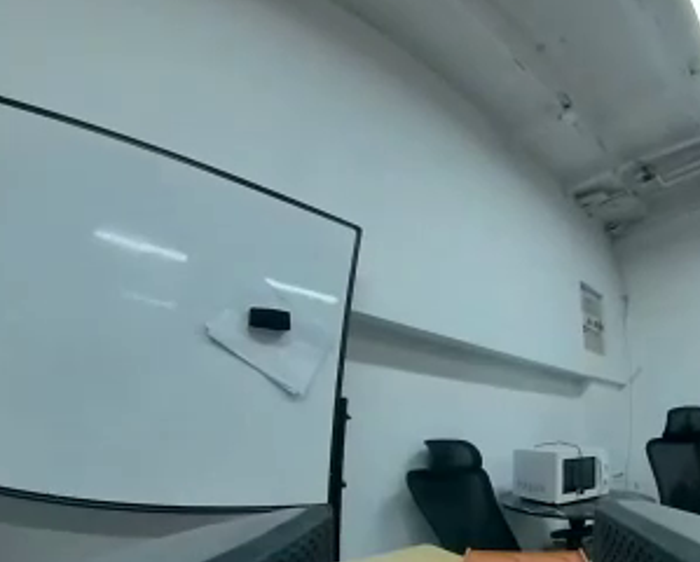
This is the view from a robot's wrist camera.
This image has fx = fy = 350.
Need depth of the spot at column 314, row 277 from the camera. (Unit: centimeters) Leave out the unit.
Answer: 109.3
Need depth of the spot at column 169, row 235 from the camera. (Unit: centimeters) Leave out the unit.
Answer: 92.8
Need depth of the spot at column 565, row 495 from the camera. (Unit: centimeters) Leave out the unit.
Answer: 115.2
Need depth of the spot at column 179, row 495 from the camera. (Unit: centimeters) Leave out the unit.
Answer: 75.9
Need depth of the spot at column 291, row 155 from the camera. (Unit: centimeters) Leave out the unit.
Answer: 135.3
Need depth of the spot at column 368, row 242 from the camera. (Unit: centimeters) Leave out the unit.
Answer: 141.7
